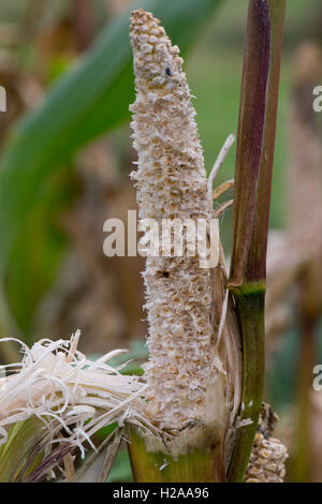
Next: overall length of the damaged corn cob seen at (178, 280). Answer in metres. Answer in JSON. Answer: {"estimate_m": 0.185}
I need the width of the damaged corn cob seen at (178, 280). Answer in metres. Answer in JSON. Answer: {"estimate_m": 0.029}
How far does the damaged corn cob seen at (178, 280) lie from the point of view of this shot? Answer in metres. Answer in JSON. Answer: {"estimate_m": 0.401}
